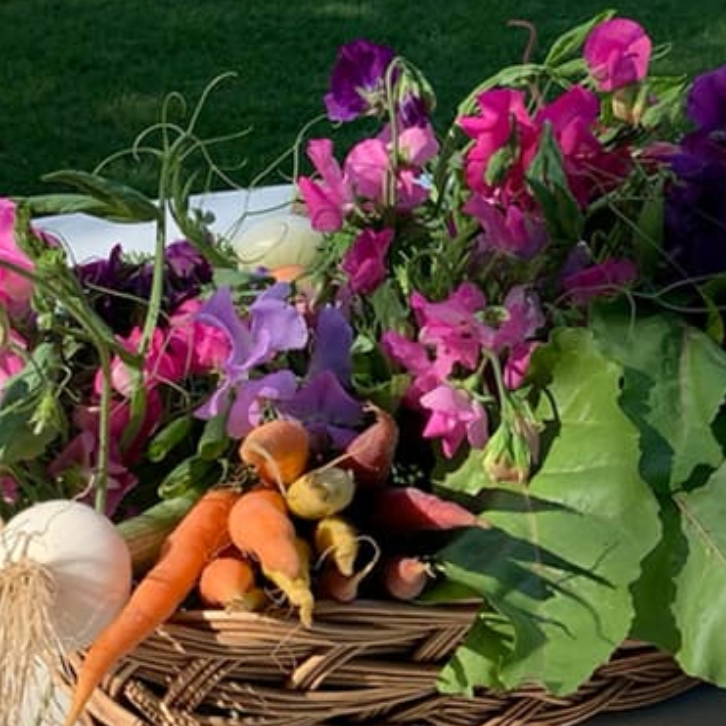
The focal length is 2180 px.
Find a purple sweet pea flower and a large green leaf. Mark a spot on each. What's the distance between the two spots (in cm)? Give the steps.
Purple sweet pea flower: at (251, 341), depth ~ 98.4 cm
Large green leaf: at (562, 535), depth ~ 97.3 cm
Difference in the image plane ~ 16.5 cm
Depth difference = 98.4 - 97.3 = 1.1 cm
Total distance = sqrt(difference in the image plane**2 + depth difference**2) = sqrt(16.5**2 + 1.1**2) = 16.5 cm
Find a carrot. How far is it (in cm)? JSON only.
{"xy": [155, 593], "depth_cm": 92.1}
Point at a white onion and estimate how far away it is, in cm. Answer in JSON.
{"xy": [71, 564], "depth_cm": 91.0}
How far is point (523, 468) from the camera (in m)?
0.993
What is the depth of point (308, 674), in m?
0.958
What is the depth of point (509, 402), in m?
1.003
